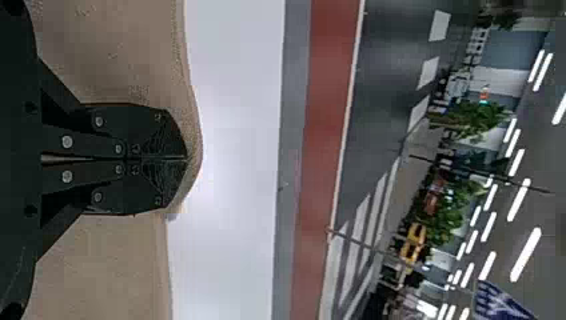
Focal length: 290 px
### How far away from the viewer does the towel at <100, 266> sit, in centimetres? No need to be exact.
Somewhere near 25 cm.

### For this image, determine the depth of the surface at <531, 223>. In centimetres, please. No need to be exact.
The surface at <531, 223> sits about 557 cm away.

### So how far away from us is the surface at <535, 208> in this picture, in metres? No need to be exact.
5.64 m.

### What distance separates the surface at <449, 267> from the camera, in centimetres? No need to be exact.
It's 1138 cm away.

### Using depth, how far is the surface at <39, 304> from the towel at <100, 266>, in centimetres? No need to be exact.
approx 5 cm

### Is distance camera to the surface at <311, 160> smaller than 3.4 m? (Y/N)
Y

